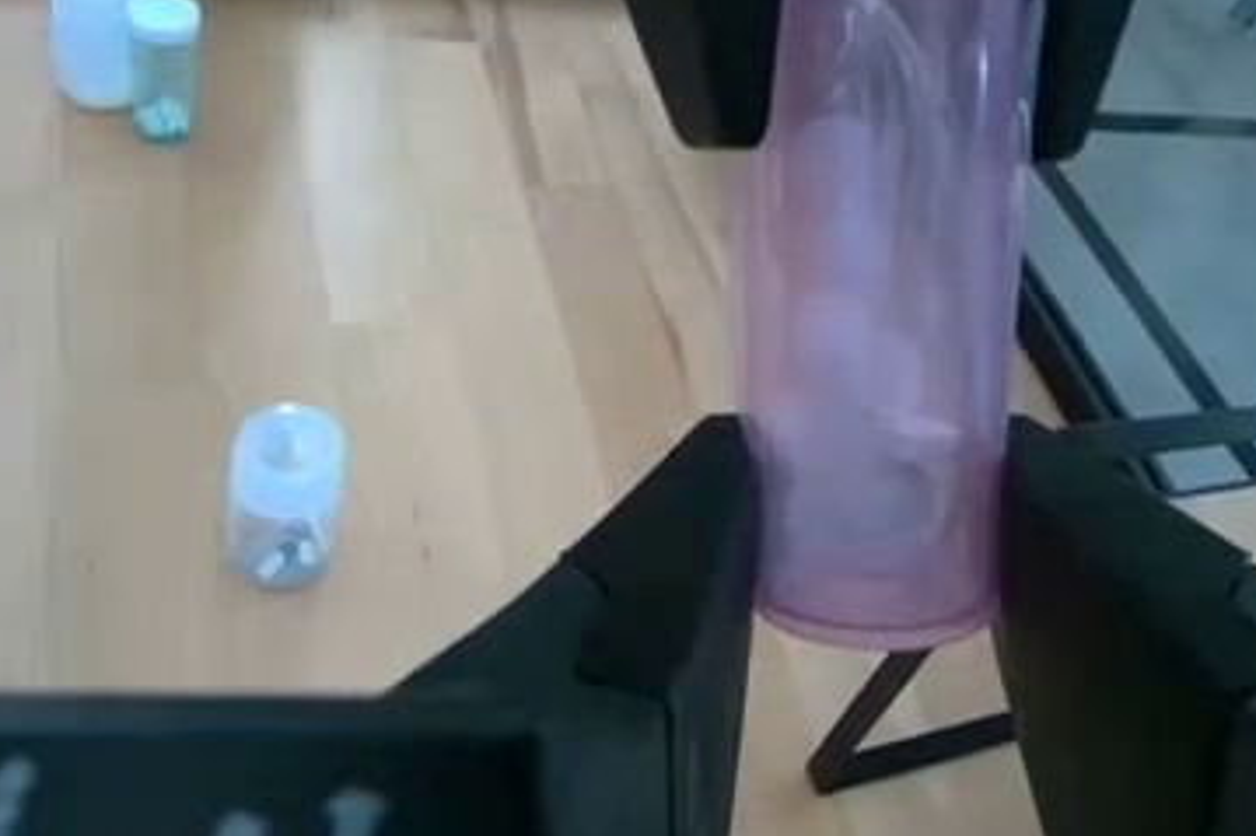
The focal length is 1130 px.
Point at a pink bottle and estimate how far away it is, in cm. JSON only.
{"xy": [876, 243], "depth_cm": 8.7}
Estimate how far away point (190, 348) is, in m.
0.42
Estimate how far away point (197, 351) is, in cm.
41.8
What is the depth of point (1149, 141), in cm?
263.5
